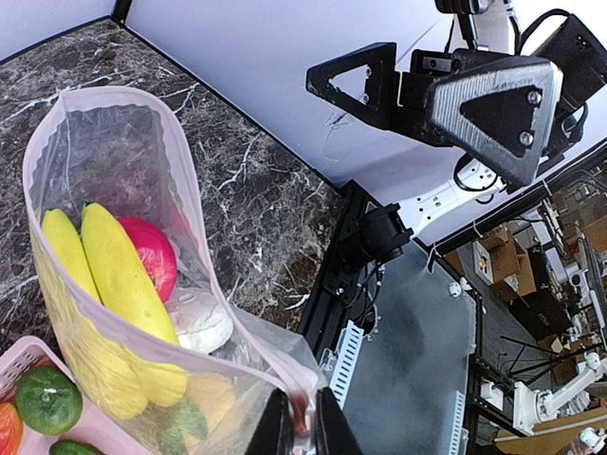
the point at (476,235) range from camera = 708mm
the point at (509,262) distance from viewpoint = 2772mm
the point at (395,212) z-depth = 508mm
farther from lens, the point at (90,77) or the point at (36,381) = the point at (90,77)
